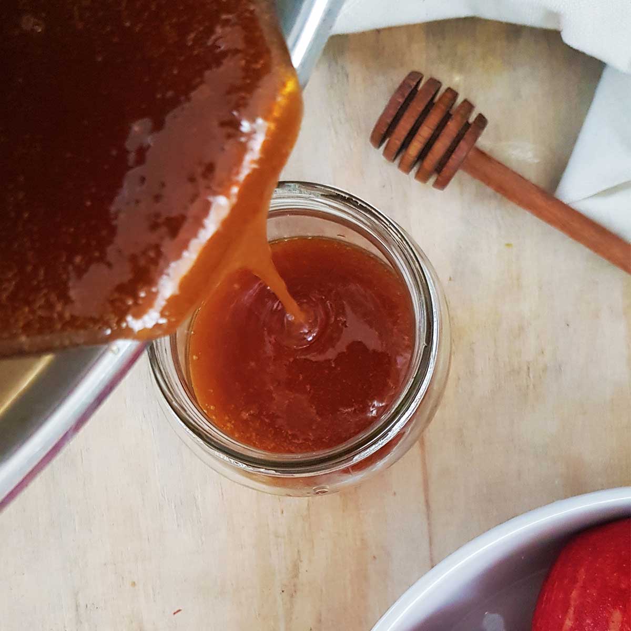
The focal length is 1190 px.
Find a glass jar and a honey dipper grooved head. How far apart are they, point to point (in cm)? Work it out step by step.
Glass jar: pixel (411, 394), depth ≈ 31.1 cm
Honey dipper grooved head: pixel (427, 129), depth ≈ 34.0 cm
Gap in the image plane ≈ 7.4 cm
Depth gap = 34.0 - 31.1 = 2.9 cm
Distance = √(gap in the image plane² + depth gap²) = √(7.4² + 2.9²) = 7.9 cm
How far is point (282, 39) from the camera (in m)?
0.248
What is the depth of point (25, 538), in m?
0.364
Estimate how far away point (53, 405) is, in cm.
25.3
